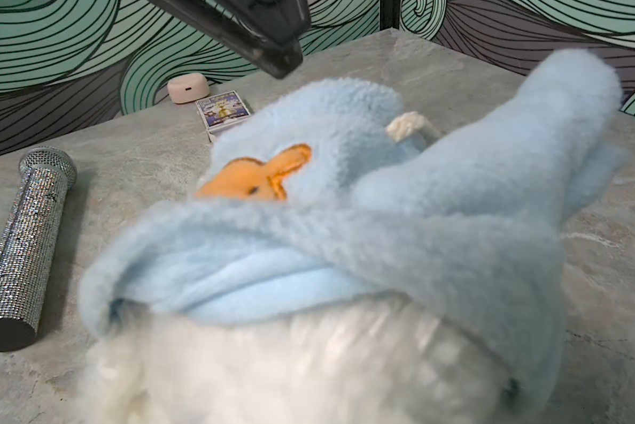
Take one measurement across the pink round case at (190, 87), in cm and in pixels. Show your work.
Physical span ≈ 6.1 cm
Edges: (168, 93), (207, 83)
Span in the image = √((207 − 168)² + (93 − 83)²) = 40 px
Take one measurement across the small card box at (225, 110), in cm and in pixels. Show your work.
Physical span ≈ 6.4 cm
Edges: (202, 122), (245, 101)
Span in the image = √((245 − 202)² + (122 − 101)²) = 48 px
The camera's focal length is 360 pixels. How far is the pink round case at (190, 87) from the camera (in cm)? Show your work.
Depth = focal length × physical span ÷ span in the image = 360 × 6.1 ÷ 40 = 54.9 cm
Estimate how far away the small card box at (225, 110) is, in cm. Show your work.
Depth = focal length × physical span ÷ span in the image = 360 × 6.4 ÷ 48 = 48.0 cm
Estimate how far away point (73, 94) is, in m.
0.542
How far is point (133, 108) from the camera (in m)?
0.592
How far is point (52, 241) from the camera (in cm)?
33.0
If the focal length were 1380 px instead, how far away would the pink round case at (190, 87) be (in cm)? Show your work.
Depth = focal length × physical span ÷ span in the image = 1380 × 6.1 ÷ 40 = 210.4 cm
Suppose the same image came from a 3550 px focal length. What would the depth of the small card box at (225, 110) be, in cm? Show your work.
Depth = focal length × physical span ÷ span in the image = 3550 × 6.4 ÷ 48 = 473.3 cm
